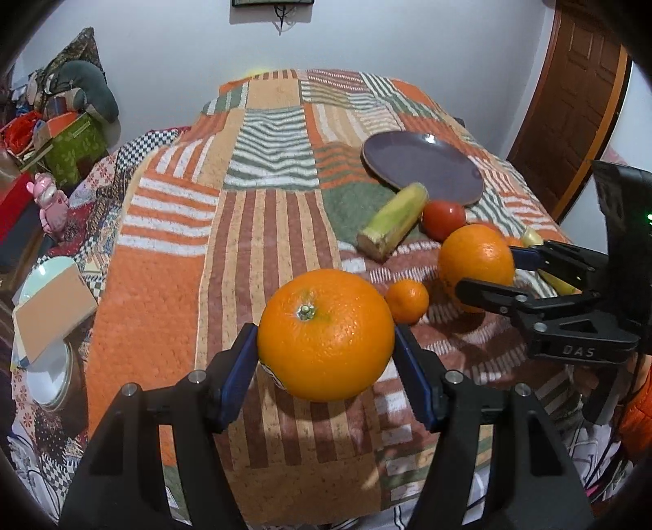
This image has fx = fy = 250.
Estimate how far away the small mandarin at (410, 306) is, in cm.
19.1
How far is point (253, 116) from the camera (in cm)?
41.8
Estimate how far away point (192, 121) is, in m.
1.110
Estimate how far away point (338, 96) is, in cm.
50.8
